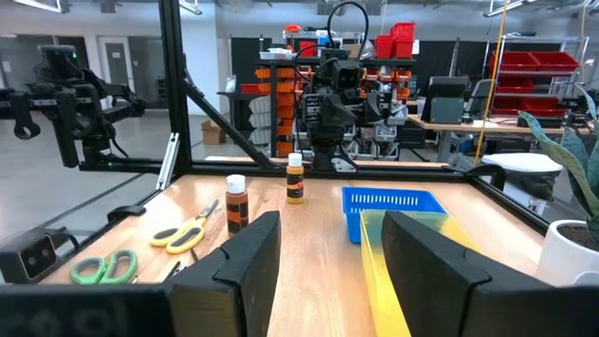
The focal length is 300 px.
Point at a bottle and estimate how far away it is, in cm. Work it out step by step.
Location: (294, 168)
Edges: (295, 153), (295, 203)
Size in the image = 203 - 153 = 50 px
True size ≈ 10.0 cm
Distance from the camera = focal length * true size / size in the image = 300 * 10.0 / 50 = 60.0 cm
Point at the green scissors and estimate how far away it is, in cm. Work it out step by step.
Location: (103, 277)
Edges: (73, 267), (137, 267)
Size in the image = 137 - 73 = 64 px
True size ≈ 8.3 cm
Distance from the camera = focal length * true size / size in the image = 300 * 8.3 / 64 = 38.9 cm
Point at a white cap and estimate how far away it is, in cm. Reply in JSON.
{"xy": [236, 179], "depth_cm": 45.8}
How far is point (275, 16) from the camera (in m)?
4.107
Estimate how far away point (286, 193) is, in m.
0.676
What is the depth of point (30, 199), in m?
2.656
